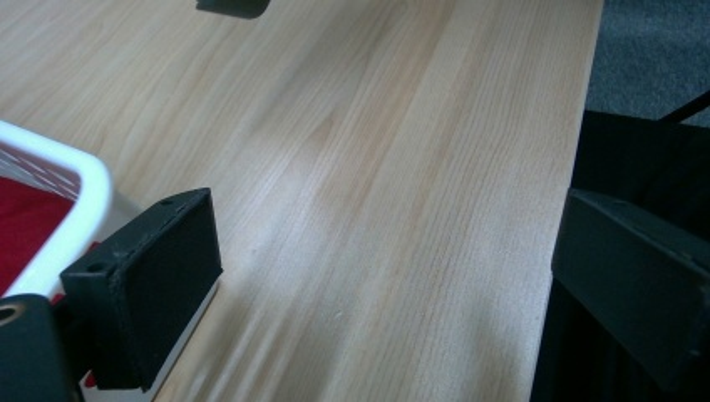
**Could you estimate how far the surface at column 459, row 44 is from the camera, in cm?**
I'd say 21.4 centimetres.

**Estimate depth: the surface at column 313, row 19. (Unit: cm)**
That's 25.0 centimetres.

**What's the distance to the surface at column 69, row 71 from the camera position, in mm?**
It's 269 millimetres away.

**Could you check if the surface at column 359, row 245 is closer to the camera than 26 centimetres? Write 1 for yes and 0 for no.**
1

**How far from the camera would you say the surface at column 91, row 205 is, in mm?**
About 88 millimetres.

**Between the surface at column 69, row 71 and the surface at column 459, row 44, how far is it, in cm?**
About 28.1 centimetres.

